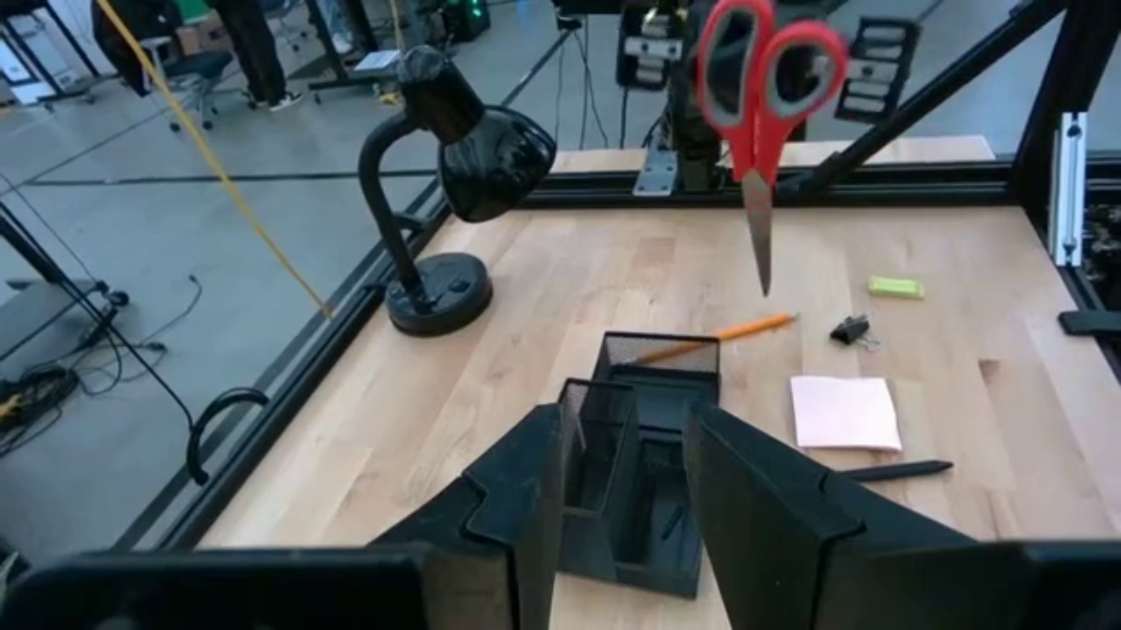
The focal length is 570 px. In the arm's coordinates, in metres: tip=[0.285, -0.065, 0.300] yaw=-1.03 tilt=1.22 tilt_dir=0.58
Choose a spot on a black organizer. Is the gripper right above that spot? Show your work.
Black organizer: at (633, 536)
Spot straight below the gripper: below the image
Offset right in the image ≈ 0.001 m
Offset up in the image ≈ 0.141 m
Image right, in the arm's axes = (cos(yaw), sin(yaw)) = (cos(-1.03), sin(-1.03)) = (0.515, -0.857)
Image up, in the arm's axes = (-sin(yaw), cos(yaw)) = (0.857, 0.515)
Move = offset right × image right + offset up × image up = 0.001 × (0.515, -0.857) + 0.141 × (0.857, 0.515) = (0.121, 0.072) m
New position = tip + move = (0.285, -0.065) + (0.121, 0.072) = (0.406, 0.007) m
Length of the move = √(0.121² + 0.072²) = 0.141 m
Lined up (within 0.02 m)? 0.141 ≥ 0.02, so no
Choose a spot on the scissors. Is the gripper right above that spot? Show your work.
Scissors: at (757, 121)
Spot straight below the gripper: below the image
Offset right in the image ≈ 0.086 m
Offset up in the image ≈ 0.221 m
Image right, in the arm's axes = (cos(yaw), sin(yaw)) = (cos(-1.03), sin(-1.03)) = (0.515, -0.857)
Image up, in the arm's axes = (-sin(yaw), cos(yaw)) = (0.857, 0.515)
Move = offset right × image right + offset up × image up = 0.086 × (0.515, -0.857) + 0.221 × (0.857, 0.515) = (0.234, 0.040) m
New position = tip + move = (0.285, -0.065) + (0.234, 0.040) = (0.519, -0.025) m
Length of the move = √(0.234² + 0.040²) = 0.237 m
Lined up (within 0.02 m)? 0.237 ≥ 0.02, so no
